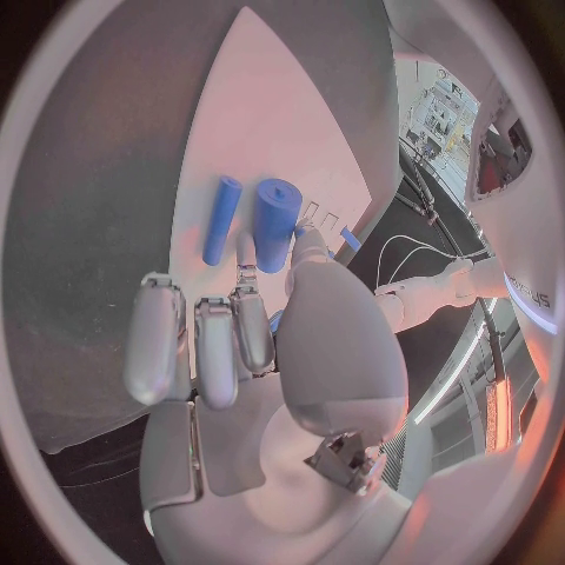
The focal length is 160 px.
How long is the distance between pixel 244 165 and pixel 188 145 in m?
0.037

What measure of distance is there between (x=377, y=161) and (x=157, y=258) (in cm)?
33.5

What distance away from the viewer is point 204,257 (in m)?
0.104

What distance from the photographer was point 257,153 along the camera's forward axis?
0.300ft

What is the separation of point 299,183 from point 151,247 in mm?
127

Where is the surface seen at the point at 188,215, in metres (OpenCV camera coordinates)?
(-0.055, -0.033, 0.088)

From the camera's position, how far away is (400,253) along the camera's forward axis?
0.597 m

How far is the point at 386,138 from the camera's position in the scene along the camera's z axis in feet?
0.632

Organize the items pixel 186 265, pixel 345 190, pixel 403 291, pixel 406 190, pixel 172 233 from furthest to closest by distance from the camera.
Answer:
pixel 406 190
pixel 403 291
pixel 345 190
pixel 186 265
pixel 172 233

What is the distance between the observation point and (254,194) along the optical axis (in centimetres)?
11.3

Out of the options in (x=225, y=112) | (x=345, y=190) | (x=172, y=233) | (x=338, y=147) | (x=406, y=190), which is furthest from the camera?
(x=406, y=190)

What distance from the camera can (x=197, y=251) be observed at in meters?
0.110

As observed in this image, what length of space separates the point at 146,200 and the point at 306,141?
119 mm

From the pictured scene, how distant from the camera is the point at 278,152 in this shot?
0.331ft

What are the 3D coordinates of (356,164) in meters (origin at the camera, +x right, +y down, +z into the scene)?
(0.109, -0.129, 0.180)

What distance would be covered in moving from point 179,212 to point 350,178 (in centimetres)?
21.2

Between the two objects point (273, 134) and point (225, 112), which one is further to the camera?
point (273, 134)

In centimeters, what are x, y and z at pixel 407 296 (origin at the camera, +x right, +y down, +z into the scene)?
(34.7, 3.1, 33.5)

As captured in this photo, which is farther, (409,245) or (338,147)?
(409,245)

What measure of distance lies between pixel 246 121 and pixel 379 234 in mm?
762

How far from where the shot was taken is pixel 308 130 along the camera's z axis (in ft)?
0.338

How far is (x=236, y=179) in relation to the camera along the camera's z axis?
9.4cm

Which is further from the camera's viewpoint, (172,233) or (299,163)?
(299,163)
